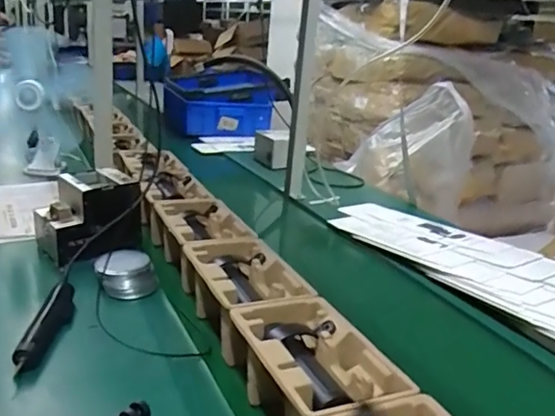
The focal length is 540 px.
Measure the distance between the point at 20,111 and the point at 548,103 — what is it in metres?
2.270

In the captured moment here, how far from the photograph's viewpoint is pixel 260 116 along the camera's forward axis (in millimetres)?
2205

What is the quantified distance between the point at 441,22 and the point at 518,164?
72.4 centimetres

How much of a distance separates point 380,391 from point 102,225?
0.627 metres

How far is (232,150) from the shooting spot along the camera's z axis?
6.654 ft

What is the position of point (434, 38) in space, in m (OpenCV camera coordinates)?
(0.639, -0.694, 2.261)

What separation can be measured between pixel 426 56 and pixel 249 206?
98.2 centimetres

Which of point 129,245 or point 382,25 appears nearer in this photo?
point 129,245

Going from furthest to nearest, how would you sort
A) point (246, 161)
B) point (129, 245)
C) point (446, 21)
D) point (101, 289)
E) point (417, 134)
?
point (446, 21) > point (246, 161) > point (417, 134) > point (129, 245) > point (101, 289)

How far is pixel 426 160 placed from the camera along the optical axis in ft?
5.685

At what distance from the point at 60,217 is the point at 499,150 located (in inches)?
77.96

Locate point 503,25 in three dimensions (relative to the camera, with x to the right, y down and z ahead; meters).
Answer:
(0.935, -0.759, 2.318)

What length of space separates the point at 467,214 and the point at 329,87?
942 mm

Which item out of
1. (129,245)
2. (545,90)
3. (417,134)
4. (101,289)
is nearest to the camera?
(101,289)

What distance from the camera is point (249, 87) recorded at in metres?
2.258

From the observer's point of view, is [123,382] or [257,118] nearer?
[123,382]

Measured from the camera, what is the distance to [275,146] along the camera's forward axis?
1.815 metres

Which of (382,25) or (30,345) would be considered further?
(382,25)

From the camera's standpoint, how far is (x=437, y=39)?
227.3cm

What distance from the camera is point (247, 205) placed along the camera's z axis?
211.2 cm

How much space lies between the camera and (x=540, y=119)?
253.2cm

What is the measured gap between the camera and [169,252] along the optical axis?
3.578 feet

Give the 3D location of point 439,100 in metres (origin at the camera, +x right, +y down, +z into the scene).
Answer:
(0.514, -0.341, 1.763)
